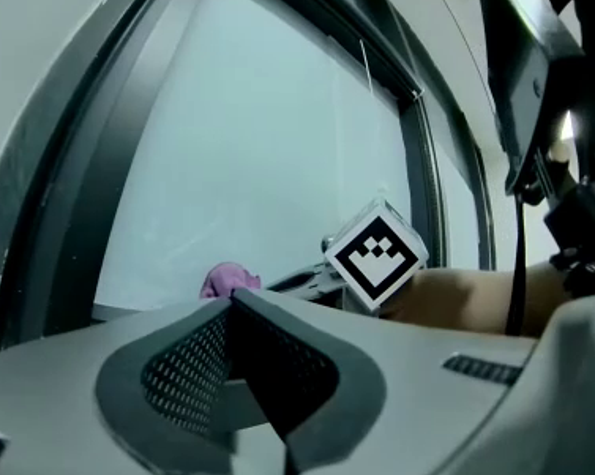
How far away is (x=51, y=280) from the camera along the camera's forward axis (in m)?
0.109

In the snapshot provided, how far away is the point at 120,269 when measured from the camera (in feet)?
0.706

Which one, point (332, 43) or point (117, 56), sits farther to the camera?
point (332, 43)

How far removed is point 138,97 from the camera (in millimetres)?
143

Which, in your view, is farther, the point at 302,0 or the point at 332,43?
the point at 332,43

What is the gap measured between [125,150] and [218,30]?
1.088 feet

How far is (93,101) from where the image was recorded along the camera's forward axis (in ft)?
0.396

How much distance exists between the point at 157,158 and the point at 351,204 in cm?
40.5

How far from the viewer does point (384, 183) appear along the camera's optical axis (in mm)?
657

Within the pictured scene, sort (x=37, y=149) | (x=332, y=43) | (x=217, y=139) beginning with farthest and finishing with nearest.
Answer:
1. (x=332, y=43)
2. (x=217, y=139)
3. (x=37, y=149)

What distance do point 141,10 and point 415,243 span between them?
35.2 centimetres

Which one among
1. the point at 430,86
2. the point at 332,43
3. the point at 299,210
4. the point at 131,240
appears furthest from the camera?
the point at 430,86

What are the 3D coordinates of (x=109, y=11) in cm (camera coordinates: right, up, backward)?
(-15.6, 19.6, -10.4)

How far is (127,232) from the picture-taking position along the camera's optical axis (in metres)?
0.219

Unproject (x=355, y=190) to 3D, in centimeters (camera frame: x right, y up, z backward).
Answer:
(13.4, 10.3, -54.5)

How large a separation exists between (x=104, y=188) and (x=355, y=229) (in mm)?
200

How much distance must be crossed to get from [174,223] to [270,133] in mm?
222

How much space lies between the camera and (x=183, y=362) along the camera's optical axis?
75 mm

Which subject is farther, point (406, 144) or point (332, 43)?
point (406, 144)

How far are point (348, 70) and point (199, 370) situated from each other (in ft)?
2.472

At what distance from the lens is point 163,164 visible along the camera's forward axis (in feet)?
0.805

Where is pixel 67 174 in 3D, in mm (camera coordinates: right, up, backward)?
(-159, 37, -113)

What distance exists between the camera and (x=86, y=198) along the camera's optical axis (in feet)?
0.404
